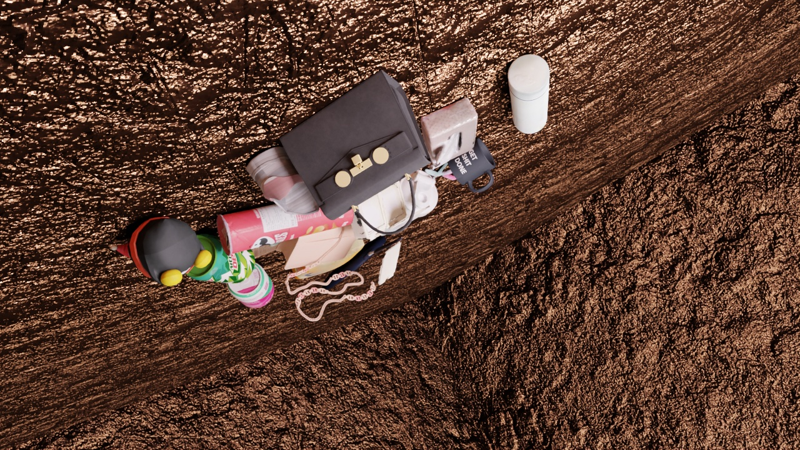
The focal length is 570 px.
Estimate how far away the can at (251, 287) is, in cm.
132.9
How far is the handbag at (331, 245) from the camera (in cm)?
113.8
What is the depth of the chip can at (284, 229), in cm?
102.1
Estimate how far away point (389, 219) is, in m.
1.070
